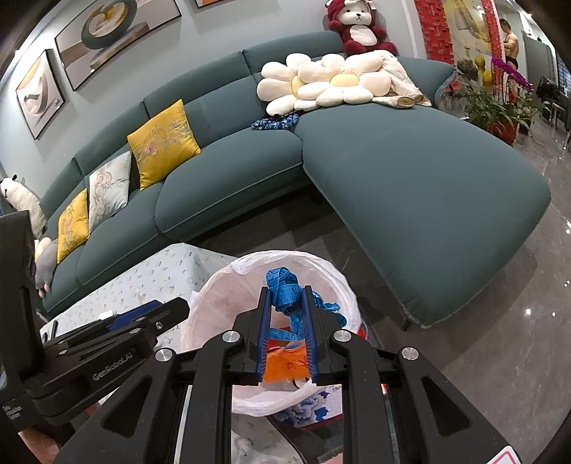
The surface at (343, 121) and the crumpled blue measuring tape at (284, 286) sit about 85 cm from each other.
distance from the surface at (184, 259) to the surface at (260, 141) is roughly 65 cm
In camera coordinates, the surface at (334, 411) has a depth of 36 cm.
